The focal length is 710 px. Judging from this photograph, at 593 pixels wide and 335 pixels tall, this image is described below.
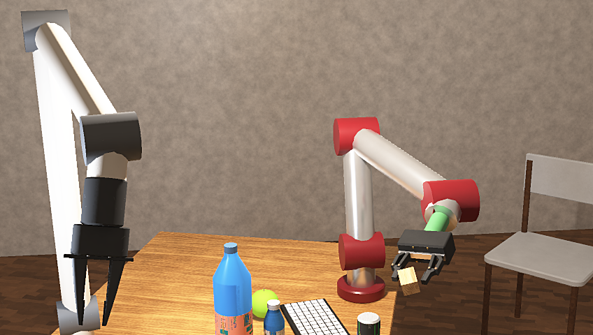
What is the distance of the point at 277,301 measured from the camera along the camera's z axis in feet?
5.429

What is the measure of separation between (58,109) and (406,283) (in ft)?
2.698

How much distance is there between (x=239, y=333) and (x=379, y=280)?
1.851 ft

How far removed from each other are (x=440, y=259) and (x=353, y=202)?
1.555ft

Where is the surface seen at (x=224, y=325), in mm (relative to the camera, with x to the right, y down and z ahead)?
(-163, 360, 1603)

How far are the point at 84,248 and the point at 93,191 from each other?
0.312 ft

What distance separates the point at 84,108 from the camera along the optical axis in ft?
4.011

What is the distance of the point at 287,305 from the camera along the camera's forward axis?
6.349ft

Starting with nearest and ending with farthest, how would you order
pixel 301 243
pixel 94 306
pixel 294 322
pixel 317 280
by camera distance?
pixel 94 306, pixel 294 322, pixel 317 280, pixel 301 243

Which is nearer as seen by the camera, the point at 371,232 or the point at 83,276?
the point at 83,276

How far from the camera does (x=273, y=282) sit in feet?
6.937

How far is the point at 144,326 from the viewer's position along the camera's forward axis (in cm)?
186.6

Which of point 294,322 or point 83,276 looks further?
point 294,322

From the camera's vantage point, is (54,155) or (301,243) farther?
(301,243)

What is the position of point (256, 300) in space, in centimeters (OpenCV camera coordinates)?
(-10.7, 35.4, 187.3)

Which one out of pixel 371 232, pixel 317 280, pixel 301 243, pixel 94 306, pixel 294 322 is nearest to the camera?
pixel 94 306

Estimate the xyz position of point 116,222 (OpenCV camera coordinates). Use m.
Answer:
(-0.298, 0.091, 1.166)

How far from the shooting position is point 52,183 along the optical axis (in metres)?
1.545

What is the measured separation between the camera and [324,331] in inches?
70.64

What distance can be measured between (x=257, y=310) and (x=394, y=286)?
44.3cm

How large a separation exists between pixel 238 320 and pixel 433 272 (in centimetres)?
45.0

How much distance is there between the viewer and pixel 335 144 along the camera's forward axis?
2013 millimetres

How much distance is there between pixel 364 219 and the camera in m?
1.961
